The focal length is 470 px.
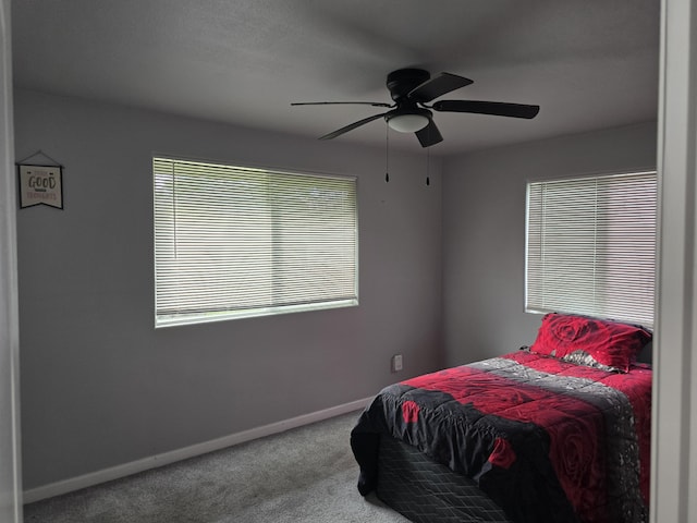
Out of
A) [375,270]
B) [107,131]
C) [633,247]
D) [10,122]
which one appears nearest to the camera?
[10,122]

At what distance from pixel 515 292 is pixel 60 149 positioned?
3.63m

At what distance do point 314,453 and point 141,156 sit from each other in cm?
238

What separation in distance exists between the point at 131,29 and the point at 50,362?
2.00m

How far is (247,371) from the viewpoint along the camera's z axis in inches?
142

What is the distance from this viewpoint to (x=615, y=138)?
11.7 feet

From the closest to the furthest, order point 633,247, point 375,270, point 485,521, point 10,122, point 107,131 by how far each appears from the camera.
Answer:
point 10,122 < point 485,521 < point 107,131 < point 633,247 < point 375,270

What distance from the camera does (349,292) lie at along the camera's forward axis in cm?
424

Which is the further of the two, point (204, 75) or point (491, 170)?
point (491, 170)

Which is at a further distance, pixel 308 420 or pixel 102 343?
pixel 308 420

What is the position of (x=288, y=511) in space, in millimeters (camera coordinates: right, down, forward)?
(-345, 1427, 2693)

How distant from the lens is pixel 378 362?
441 cm

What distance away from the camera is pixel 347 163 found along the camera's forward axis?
4133 millimetres

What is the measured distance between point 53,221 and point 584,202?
149 inches

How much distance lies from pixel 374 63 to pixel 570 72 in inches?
39.8

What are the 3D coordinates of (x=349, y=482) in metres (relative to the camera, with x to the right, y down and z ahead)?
(0.00, 1.41, 3.01)

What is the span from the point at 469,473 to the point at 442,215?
2.99m

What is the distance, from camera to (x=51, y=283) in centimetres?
280

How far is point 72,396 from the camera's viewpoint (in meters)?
2.90

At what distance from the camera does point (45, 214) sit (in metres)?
2.77

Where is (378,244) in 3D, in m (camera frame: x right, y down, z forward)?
(0.28, -0.16, 4.37)

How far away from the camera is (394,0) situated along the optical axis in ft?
5.57
